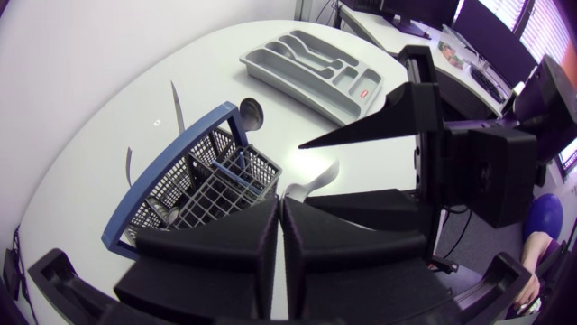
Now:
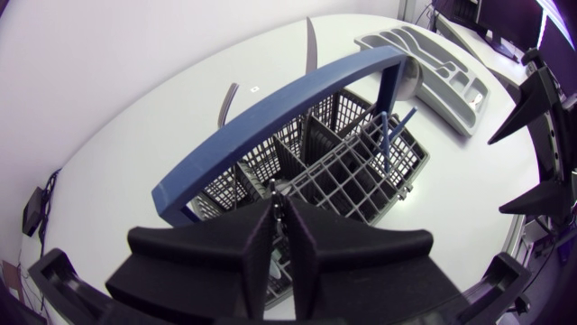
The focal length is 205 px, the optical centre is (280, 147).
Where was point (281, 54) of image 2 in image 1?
[178, 82]
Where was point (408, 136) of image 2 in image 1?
[263, 158]
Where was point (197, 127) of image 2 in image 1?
[118, 167]
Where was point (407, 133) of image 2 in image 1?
[261, 156]
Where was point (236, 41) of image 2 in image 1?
[140, 72]
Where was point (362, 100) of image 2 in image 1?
[227, 133]
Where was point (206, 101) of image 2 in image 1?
[121, 141]
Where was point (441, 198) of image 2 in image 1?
[325, 190]
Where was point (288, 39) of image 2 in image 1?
[184, 64]
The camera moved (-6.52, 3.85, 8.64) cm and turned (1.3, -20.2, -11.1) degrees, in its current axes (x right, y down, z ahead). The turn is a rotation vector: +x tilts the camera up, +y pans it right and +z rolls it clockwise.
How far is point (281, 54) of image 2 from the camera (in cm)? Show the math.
Same point in image 1: (178, 82)
Lens distortion: too large to triangulate
Depth ≈ 52.3 cm
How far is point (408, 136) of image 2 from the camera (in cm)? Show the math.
Same point in image 1: (263, 158)
Lens distortion: too large to triangulate
Depth ≈ 19.1 cm
